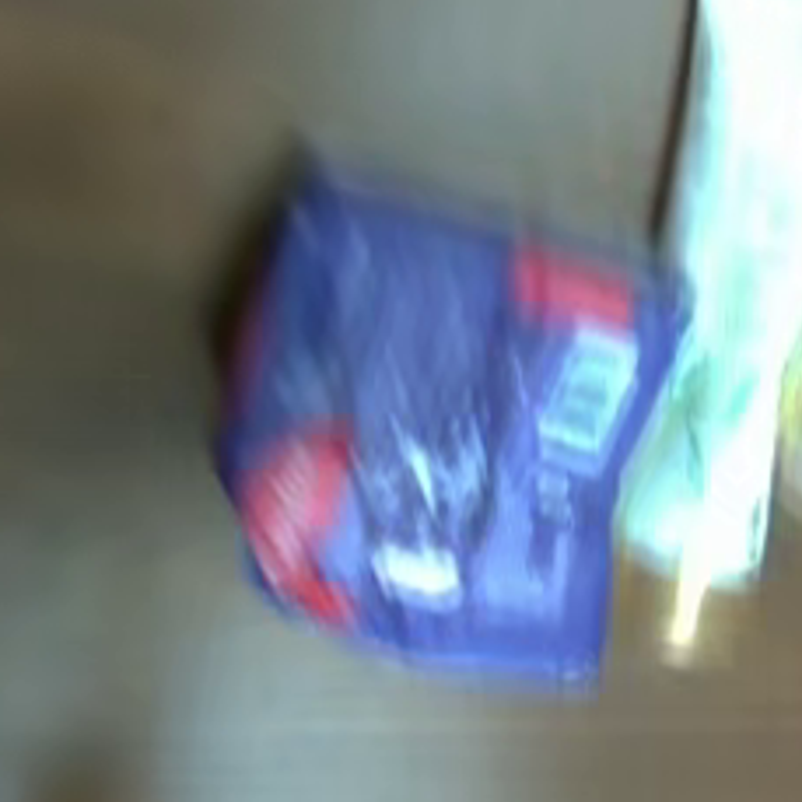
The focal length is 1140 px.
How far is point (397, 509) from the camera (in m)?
0.311
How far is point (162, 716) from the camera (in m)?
0.380
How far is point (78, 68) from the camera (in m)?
0.341
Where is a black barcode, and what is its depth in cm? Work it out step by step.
Position in the image: (590, 393)
Edge pixels: (564, 449), (614, 334)
Span in the image = √((614 - 564)² + (449 - 334)²) = 125 px
Actual span ≈ 3.5 cm
Depth = focal length · actual span / span in the image = 1140 · 3.5 / 125 = 31.9 cm
